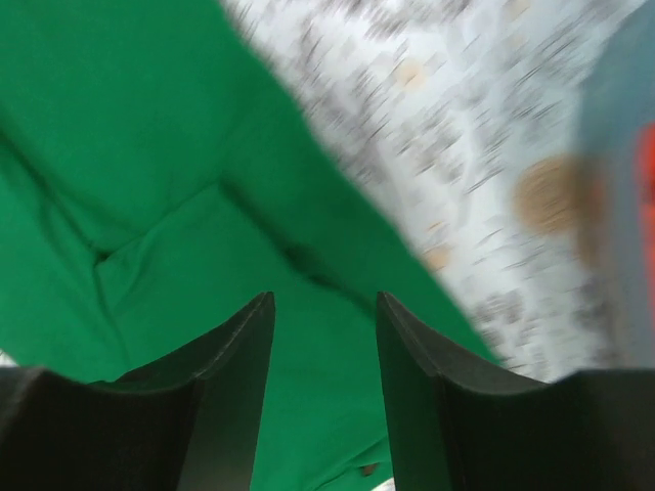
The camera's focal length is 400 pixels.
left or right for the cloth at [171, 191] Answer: left
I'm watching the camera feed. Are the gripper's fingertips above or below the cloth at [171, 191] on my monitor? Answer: below
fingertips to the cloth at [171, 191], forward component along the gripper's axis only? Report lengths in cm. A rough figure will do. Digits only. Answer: 7
